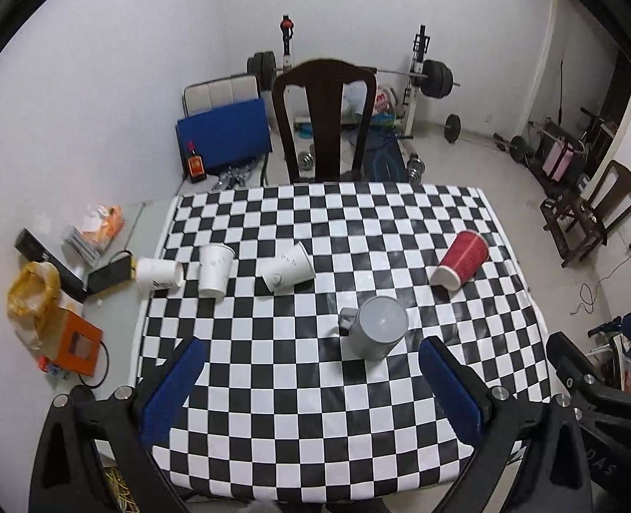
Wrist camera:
depth gap the barbell rack at (419, 52) vs the grey mug at (377, 327)	100.5 cm.
depth to the red ribbed paper cup at (461, 260)	42.8 cm.
larger camera distance the checkered table at (291, 381) or the dark wooden chair at (323, 117)	The dark wooden chair.
estimated depth of the spot at pixel (404, 289)	47.0 cm.
farthest of the spot at pixel (386, 347) and the spot at pixel (418, 98)	The spot at pixel (418, 98).
depth to the spot at pixel (511, 169)	192.7 cm.
larger camera distance the spot at pixel (227, 352) or the spot at pixel (293, 177)	The spot at pixel (293, 177).
